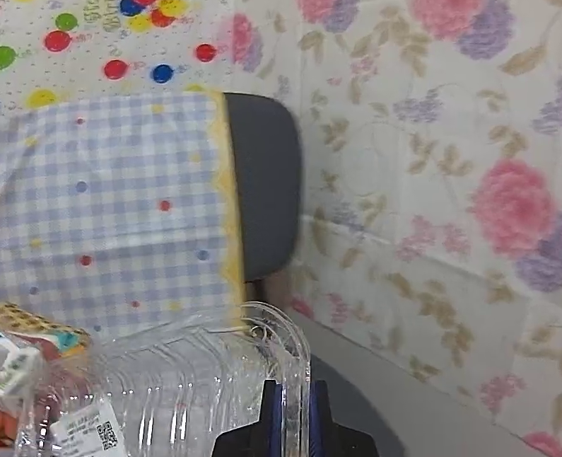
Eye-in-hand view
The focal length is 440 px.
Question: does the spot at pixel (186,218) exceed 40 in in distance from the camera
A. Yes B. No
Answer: B

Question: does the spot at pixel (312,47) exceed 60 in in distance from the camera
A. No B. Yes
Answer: A

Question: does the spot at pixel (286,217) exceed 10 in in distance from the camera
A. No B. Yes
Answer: B

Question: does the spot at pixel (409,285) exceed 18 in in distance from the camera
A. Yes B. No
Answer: A

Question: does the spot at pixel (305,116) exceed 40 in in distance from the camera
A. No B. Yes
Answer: A

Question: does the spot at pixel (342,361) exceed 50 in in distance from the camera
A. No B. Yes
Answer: A

